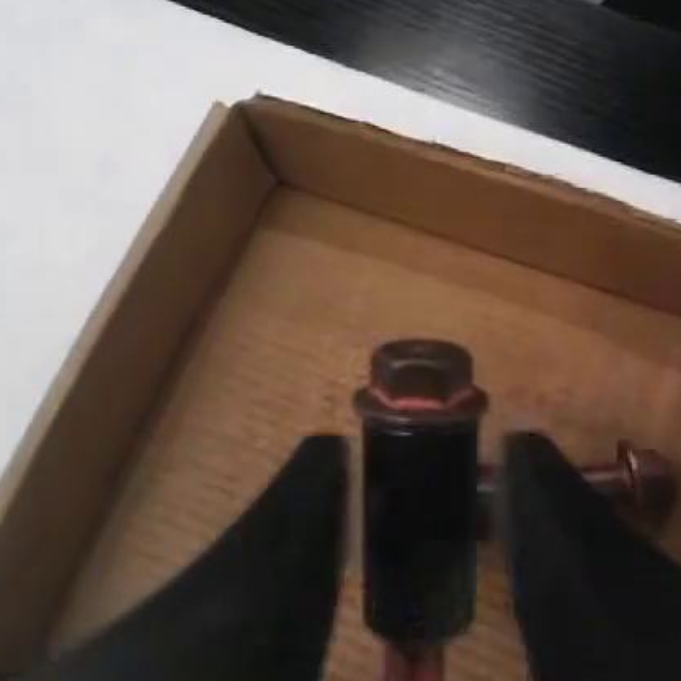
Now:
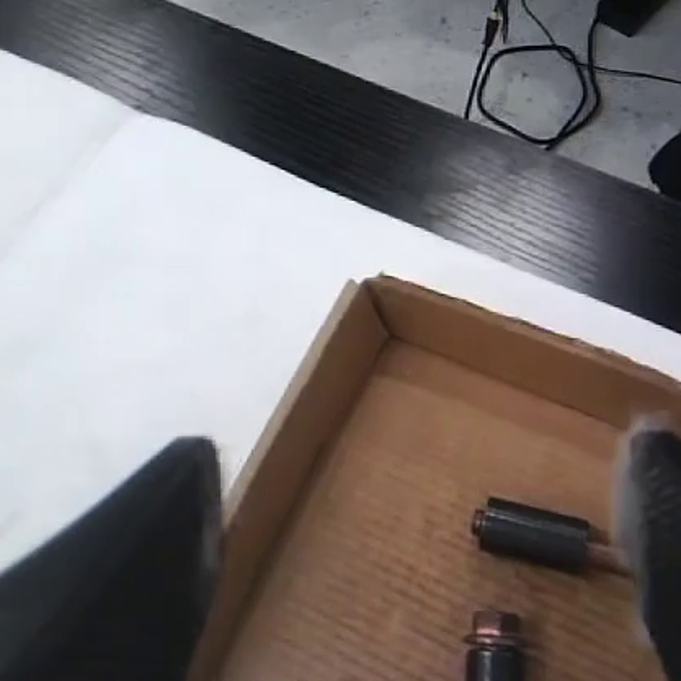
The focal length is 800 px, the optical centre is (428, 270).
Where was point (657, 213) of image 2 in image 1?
[599, 29]
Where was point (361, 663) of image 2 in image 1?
hidden
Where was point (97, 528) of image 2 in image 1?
on the gripper
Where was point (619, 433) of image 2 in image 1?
[564, 282]
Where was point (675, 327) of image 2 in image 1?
[624, 160]
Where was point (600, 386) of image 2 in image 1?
[536, 222]
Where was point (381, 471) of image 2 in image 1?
[270, 343]
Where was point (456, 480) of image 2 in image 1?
[364, 349]
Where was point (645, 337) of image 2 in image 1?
[590, 172]
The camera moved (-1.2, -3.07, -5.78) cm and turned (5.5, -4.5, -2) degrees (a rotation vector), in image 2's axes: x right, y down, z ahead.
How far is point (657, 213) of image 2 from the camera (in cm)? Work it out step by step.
Match in image 1: (599, 29)
Lens distortion: small
Without the rotation = (599, 29) rotated by (-5.5, 4.5, 2) degrees = (668, 114)
Shift in y = 114 - 213 = -99 px
Pixels from centre = 114 - 270 = -156 px
Depth = (focal length * move down - pixels from centre * move ahead) / shift = (800 * (-3.07) - (-156) * (-5.78)) / (-99) = (-2456 - 901.68) / (-99) = -3357.68 / (-99) = 33.9 cm
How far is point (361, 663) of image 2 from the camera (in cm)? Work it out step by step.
Match in image 1: hidden, so can't triangulate
Estimated depth ~ 26.4 cm
